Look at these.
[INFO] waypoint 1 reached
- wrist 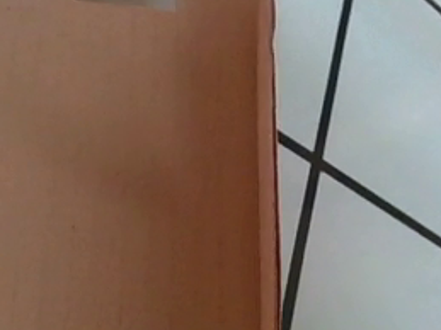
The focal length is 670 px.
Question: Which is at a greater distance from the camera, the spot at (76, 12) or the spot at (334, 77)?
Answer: The spot at (334, 77)

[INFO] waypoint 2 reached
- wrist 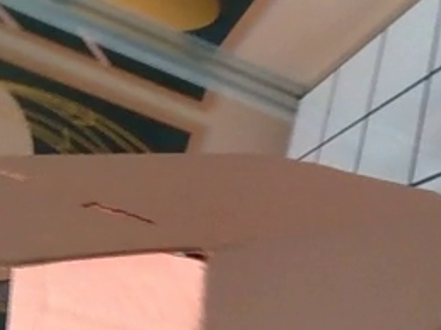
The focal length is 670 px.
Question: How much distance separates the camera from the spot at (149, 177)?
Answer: 7.7 inches

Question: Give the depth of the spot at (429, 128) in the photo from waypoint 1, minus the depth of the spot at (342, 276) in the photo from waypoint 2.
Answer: 2.6 inches

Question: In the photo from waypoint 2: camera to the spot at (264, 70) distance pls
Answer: 35.3 inches

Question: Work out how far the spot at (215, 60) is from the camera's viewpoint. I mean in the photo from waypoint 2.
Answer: 35.0 inches

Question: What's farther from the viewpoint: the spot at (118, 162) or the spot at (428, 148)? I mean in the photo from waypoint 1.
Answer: The spot at (428, 148)

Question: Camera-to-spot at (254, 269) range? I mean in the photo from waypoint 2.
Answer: 5.5 inches

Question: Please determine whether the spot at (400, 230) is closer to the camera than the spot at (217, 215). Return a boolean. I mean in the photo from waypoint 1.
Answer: False

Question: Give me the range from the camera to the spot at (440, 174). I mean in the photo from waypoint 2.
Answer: 18.7 inches

